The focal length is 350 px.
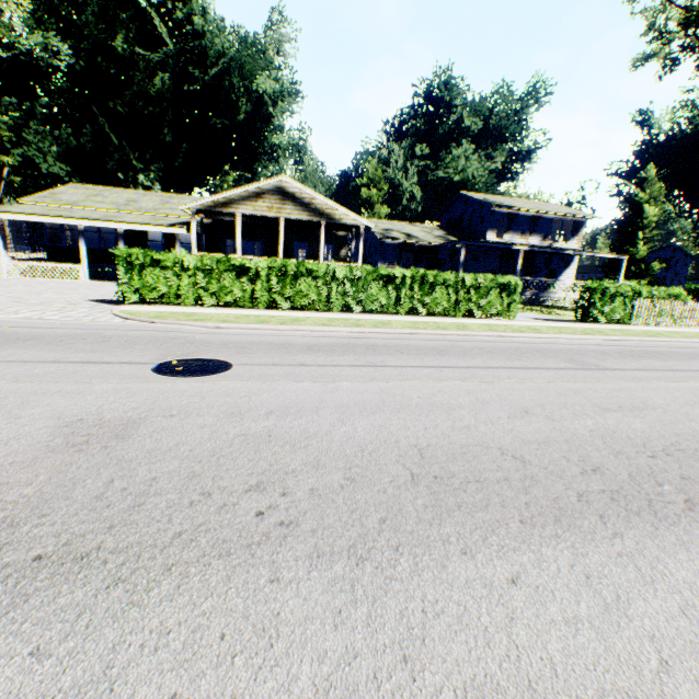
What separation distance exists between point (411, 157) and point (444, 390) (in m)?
53.4

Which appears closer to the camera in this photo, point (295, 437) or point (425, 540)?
point (425, 540)

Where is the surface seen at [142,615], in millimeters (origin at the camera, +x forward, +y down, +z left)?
(1587, 1202, 935)

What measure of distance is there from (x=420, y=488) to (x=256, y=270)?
1069cm

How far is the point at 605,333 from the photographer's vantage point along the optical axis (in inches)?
476

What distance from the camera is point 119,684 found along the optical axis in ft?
4.35

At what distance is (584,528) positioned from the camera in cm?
235

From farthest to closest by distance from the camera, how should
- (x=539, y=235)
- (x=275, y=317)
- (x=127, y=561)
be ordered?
(x=539, y=235) > (x=275, y=317) > (x=127, y=561)

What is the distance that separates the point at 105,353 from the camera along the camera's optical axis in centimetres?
581

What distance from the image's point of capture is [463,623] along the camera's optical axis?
1647 millimetres

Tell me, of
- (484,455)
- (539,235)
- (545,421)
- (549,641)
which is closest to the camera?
(549,641)

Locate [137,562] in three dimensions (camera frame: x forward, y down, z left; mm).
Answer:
(1861, 1131, 1126)

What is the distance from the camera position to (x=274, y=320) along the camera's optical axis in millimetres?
10000

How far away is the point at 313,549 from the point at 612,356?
939 centimetres

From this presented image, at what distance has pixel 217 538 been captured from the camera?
206cm

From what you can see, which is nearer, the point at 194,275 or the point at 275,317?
the point at 275,317

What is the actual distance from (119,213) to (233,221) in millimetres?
7184

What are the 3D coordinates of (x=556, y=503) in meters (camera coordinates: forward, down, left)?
(2.61, 1.14, -1.53)

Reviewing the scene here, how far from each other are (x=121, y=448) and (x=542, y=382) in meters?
5.90

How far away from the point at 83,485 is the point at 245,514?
3.99 feet

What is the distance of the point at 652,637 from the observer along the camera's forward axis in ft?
5.39

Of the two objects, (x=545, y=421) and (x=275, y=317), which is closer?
(x=545, y=421)

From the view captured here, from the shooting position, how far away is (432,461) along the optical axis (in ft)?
10.1
